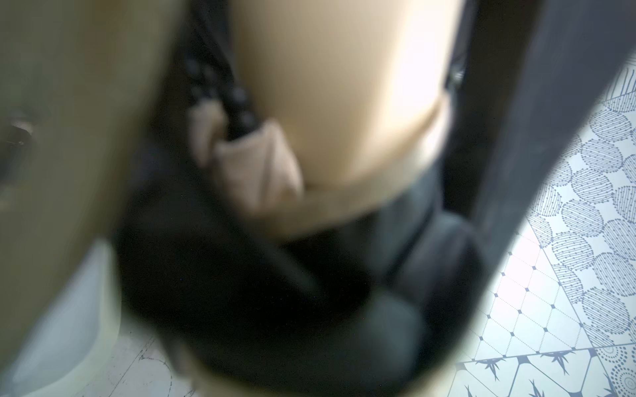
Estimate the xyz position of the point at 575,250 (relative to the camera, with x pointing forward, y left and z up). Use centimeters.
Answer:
(44.5, -52.2, -10.5)

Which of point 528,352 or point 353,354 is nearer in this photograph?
point 353,354

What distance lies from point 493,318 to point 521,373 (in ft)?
0.304

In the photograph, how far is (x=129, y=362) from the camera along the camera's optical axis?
0.260 metres

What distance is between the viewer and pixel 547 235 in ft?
1.522

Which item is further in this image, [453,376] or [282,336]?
[453,376]

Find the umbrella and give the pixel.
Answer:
(265, 278)

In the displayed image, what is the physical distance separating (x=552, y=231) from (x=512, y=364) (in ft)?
0.863

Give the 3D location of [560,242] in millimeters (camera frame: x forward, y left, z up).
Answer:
(454, -504, -92)

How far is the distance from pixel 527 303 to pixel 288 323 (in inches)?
24.46

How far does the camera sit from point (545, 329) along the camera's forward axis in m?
0.434

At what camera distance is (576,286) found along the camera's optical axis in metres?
0.433

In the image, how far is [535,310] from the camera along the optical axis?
44.4 centimetres

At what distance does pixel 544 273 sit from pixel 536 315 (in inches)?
3.16

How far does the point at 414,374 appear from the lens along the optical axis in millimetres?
53

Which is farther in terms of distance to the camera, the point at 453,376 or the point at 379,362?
the point at 453,376

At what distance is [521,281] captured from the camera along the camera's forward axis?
1.513ft

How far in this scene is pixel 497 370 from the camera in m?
0.443
